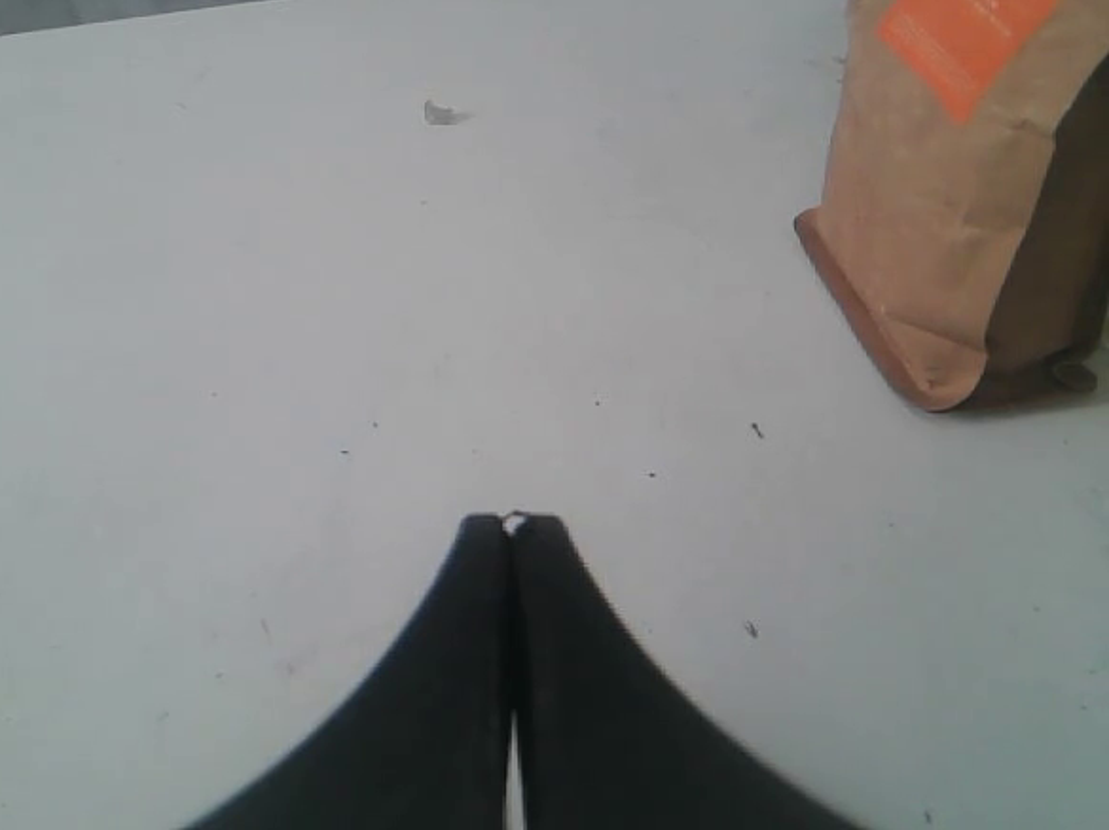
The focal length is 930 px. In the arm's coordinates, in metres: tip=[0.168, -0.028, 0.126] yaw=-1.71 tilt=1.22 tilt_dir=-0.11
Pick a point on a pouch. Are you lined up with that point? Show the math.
Pouch: pixel (967, 167)
Spot straight below the gripper: below the picture
Error right in the picture: about 0.131 m
Error up in the picture: about 0.170 m
Picture right, in the arm's axes = (cos(yaw), sin(yaw)) = (cos(-1.71), sin(-1.71)) = (-0.139, -0.990)
Picture up, in the arm's axes = (-sin(yaw), cos(yaw)) = (0.990, -0.139)
Move = error right * picture right + error up * picture up = 0.131 * (-0.139, -0.990) + 0.170 * (0.990, -0.139) = (0.150, -0.153) m
Target = tip + move = (0.168, -0.028) + (0.150, -0.153) = (0.318, -0.181) m
Length of the move = sqrt(0.150^2 + (-0.153)^2) = 0.214 m
Lined up (within 0.02 m)? 0.214 >= 0.02, so no
